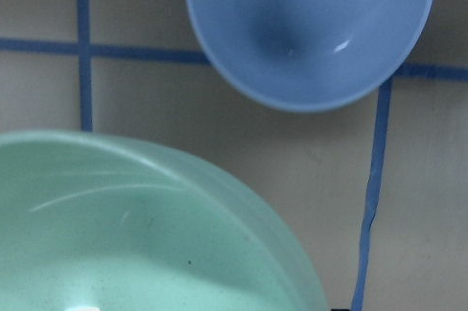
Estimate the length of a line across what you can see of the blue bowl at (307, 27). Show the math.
True span ≈ 14.0 cm
Edges: (194, 29), (421, 29)
Span in the image = 421 − 194 = 227 px
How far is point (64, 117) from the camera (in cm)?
36.6
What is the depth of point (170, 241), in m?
0.179
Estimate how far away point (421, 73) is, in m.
0.338
